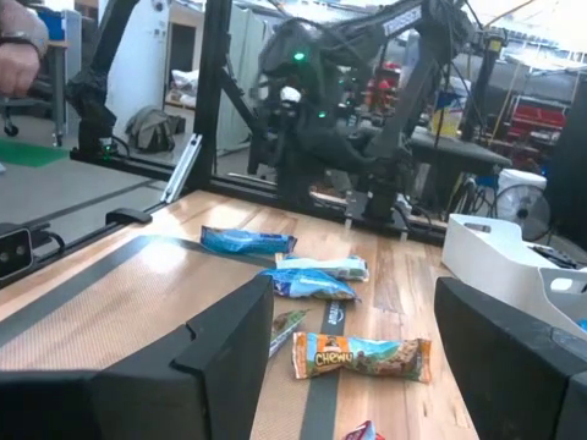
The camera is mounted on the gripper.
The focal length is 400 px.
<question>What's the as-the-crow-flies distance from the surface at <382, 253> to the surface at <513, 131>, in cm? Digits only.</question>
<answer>441.3</answer>
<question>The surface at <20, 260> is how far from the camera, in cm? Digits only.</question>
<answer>41.4</answer>
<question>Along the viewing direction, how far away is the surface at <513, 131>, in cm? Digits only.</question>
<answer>427.3</answer>
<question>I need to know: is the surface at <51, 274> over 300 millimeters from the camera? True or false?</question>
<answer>True.</answer>
